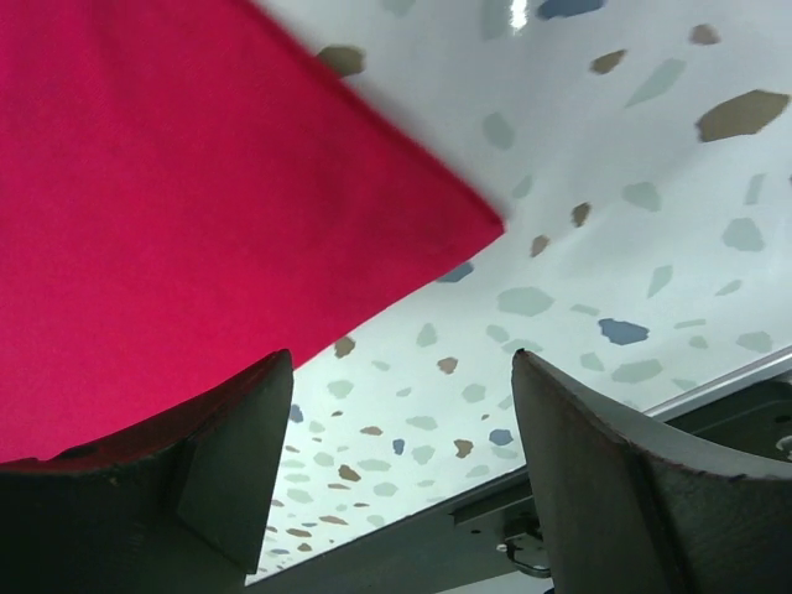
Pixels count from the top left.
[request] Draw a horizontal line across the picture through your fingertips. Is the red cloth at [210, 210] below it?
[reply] No.
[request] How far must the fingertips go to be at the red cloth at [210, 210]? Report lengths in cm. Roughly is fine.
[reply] Around 8 centimeters, I'd say.
